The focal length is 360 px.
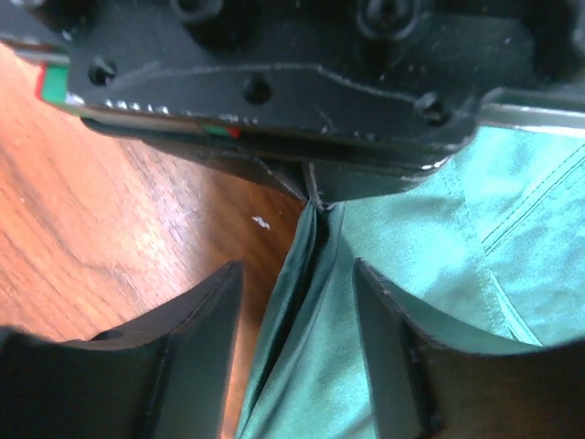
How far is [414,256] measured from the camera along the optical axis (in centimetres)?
17.2

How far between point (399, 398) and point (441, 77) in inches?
2.88

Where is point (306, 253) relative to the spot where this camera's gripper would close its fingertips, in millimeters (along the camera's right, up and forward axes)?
(4, 5, 14)

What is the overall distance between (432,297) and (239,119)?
0.526 ft

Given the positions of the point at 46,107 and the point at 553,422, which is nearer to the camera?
the point at 553,422

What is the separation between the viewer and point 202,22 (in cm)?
4.0

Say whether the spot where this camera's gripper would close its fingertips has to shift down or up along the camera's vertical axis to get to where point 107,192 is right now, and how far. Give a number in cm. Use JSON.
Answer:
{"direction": "up", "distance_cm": 3.2}

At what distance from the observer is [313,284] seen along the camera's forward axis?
0.546 feet

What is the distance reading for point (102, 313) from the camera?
164 mm

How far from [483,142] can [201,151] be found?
0.140 meters

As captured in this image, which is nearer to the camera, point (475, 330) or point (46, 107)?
point (475, 330)

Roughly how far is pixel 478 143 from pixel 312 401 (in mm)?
149

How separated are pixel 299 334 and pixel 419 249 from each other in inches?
2.76

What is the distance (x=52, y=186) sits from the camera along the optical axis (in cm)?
14.7

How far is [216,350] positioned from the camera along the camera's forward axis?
0.357 feet

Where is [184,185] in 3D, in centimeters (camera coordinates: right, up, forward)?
(-4.9, 1.7, 15.2)

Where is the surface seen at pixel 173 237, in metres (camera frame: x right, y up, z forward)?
(-0.056, -0.005, 0.158)

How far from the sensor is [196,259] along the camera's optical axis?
0.531 feet

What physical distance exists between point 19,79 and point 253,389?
16.7 cm

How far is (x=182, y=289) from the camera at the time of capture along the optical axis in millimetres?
165

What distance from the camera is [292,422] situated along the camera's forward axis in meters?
0.187

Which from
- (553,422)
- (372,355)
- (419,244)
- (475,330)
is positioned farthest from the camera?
(419,244)

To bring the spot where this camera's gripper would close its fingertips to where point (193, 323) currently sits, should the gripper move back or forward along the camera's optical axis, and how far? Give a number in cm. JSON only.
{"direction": "back", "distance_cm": 6.3}

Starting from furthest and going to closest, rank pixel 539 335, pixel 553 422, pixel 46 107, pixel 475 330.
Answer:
pixel 539 335 > pixel 46 107 > pixel 475 330 > pixel 553 422

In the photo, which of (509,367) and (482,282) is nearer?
(509,367)

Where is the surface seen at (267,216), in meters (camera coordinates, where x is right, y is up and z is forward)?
(-0.014, 0.004, 0.160)

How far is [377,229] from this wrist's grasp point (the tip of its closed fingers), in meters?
0.044
